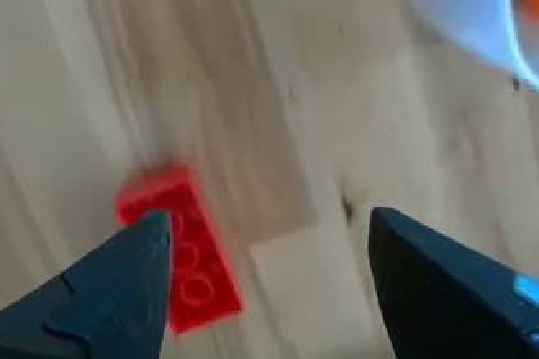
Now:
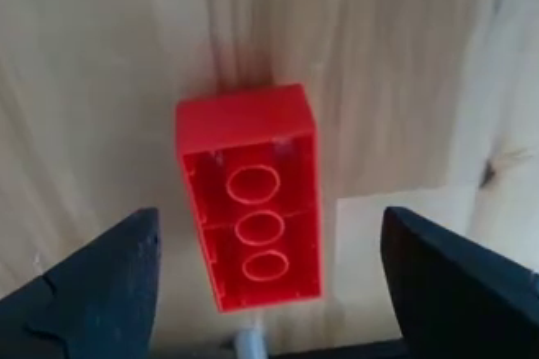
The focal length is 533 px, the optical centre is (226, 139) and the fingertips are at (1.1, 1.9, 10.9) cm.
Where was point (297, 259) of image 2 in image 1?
[215, 279]
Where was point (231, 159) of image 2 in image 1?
[152, 206]
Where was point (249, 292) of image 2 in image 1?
[190, 310]
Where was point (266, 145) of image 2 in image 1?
[170, 192]
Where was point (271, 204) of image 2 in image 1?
[184, 237]
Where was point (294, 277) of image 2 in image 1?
[218, 298]
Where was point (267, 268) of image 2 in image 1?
[197, 291]
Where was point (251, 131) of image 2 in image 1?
[161, 186]
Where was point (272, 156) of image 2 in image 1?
[176, 201]
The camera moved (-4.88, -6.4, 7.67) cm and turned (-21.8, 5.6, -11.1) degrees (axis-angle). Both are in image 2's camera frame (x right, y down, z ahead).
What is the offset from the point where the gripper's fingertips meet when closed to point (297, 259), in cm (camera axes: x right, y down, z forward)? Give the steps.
In image 1: (215, 279)
Lens distortion: small
Corrected for the turn = (215, 279) rotated by (21.8, -5.6, 11.1) degrees = (156, 64)
Shift in y = 64 − 259 = -195 px
Pixels from centre = 64 − 139 = -75 px
Depth = (focal length × move down − pixels from centre × move ahead) ÷ shift = (533 × (-6.4) − (-75) × 7.67) ÷ (-195) = (-3411.2 − (-575.25)) ÷ (-195) = -2835.95 ÷ (-195) = 14.5 cm
Right of the camera = (x − centre x) × depth ÷ focal length = (297 − 226) × 14.5 ÷ 533 = 1.9 cm
Down from the camera = (y − centre y) × depth ÷ focal length = (259 − 139) × 14.5 ÷ 533 = 3.3 cm
From the fingertips = (right, down, depth) − fingertips = (1.9, 3.3, 14.5) − (1.1, 1.9, 10.9) = (0.8, 1.4, 3.6) cm
Between the fingers? no
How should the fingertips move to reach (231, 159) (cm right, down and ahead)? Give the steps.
In image 1: (152, 206)
Lens distortion: small
Corrected for the turn = (152, 206) rotated by (21.8, -5.6, 11.1) degrees = (103, -22)
Shift in y = -22 − 159 = -181 px
Pixels from centre = -22 − 139 = -161 px
Depth = (focal length × move down − pixels from centre × move ahead) ÷ shift = (533 × (-6.4) − (-161) × 7.67) ÷ (-181) = (-3411.2 − (-1234.87)) ÷ (-181) = -2176.33 ÷ (-181) = 12.0 cm
Right of the camera = (x − centre x) × depth ÷ focal length = (231 − 226) × 12.0 ÷ 533 = 0.1 cm
Down from the camera = (y − centre y) × depth ÷ focal length = (159 − 139) × 12.0 ÷ 533 = 0.5 cm
From the fingertips = (right, down, depth) − fingertips = (0.1, 0.5, 12.0) − (1.1, 1.9, 10.9) = (-1.0, -1.4, 1.1) cm
Between the fingers? no
